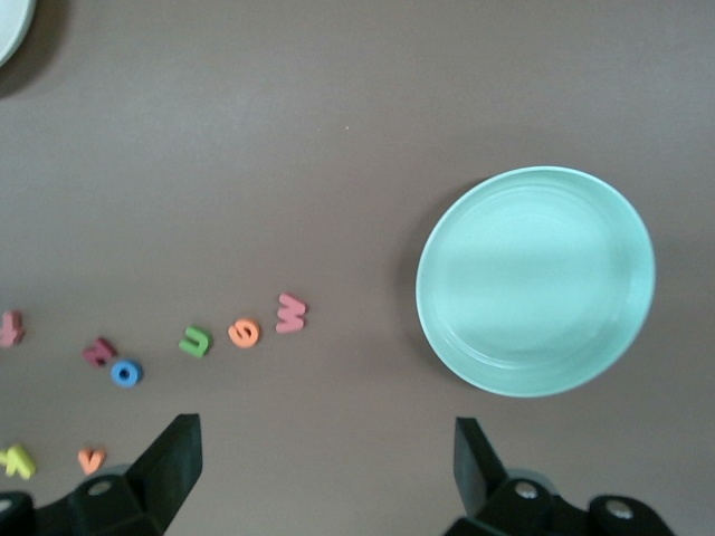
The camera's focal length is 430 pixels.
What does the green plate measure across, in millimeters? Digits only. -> 200
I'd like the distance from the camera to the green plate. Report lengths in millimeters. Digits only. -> 380
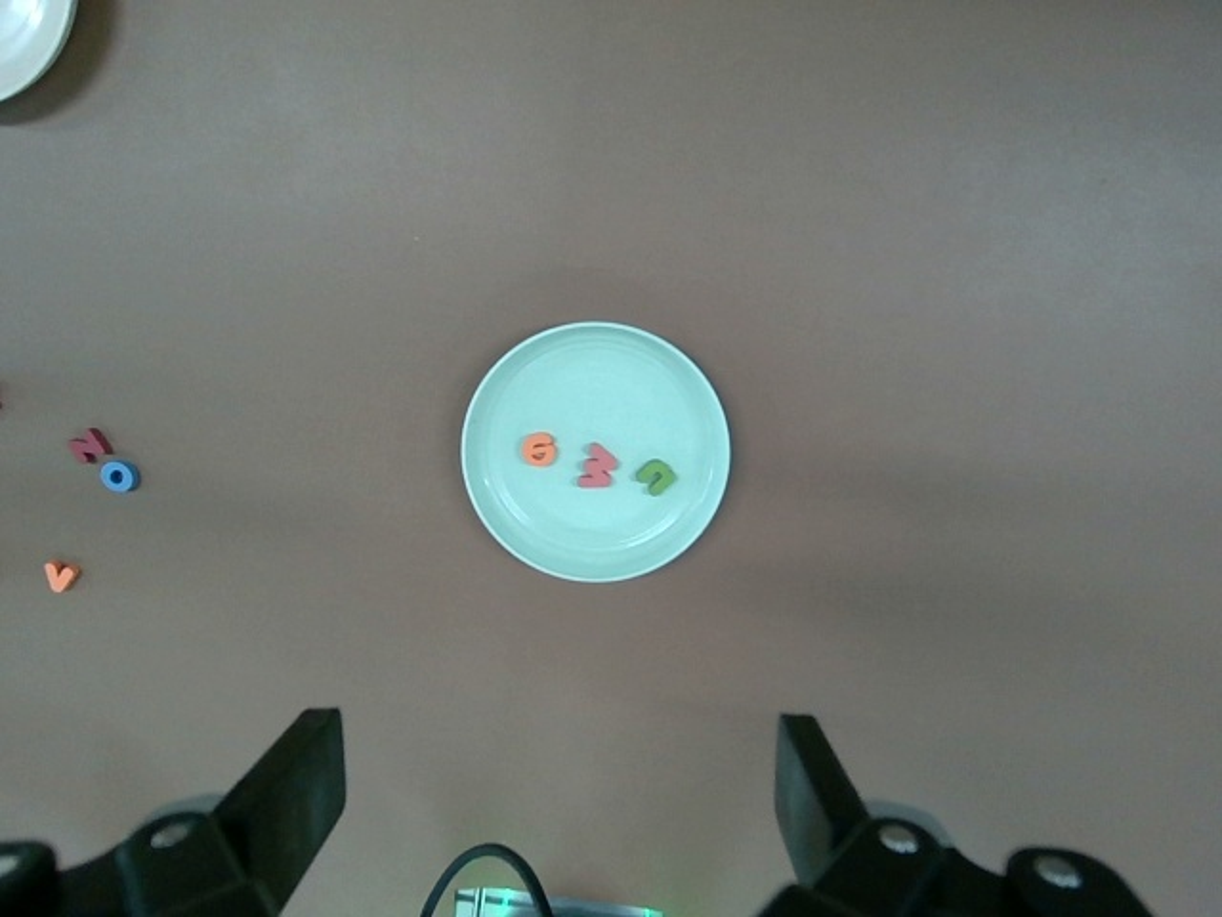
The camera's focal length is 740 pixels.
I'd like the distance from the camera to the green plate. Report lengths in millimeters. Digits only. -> 585
